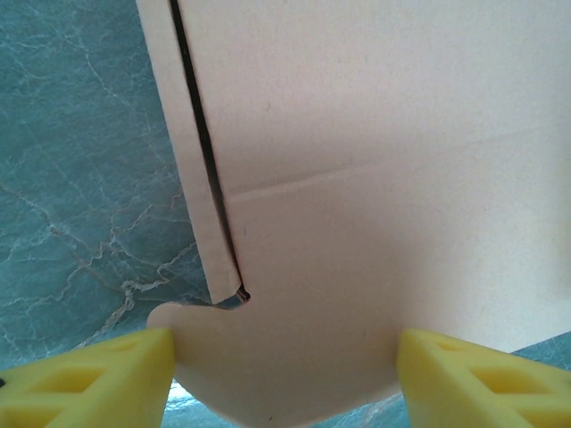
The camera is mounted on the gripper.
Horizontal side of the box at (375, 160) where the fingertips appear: left
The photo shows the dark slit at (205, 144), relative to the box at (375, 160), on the left.
